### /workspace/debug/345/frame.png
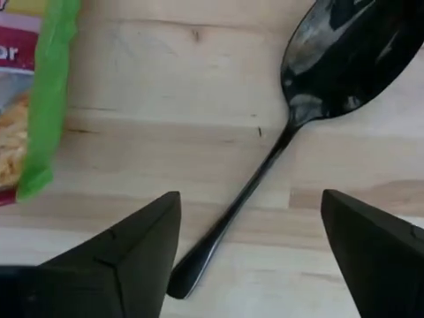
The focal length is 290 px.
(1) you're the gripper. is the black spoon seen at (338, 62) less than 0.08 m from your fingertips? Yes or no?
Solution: yes
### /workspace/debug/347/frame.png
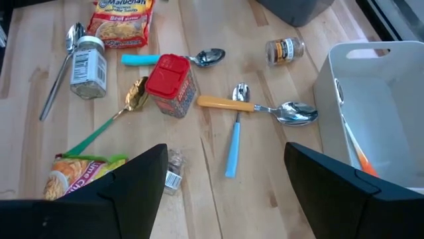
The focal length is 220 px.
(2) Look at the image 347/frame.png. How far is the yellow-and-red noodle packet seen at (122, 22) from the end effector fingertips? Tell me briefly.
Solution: Roughly 0.401 m.
